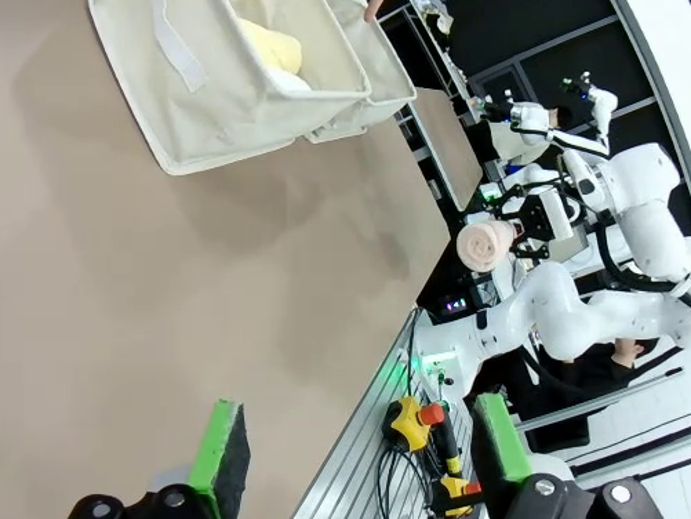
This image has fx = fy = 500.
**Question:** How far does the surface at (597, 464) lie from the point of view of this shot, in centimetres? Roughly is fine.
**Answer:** 71 centimetres

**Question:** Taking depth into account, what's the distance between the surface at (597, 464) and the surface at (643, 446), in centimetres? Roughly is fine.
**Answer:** 9 centimetres

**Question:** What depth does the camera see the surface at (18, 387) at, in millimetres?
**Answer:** 244 millimetres

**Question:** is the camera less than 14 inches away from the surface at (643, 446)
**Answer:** No

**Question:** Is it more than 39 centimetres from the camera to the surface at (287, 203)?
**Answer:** Yes

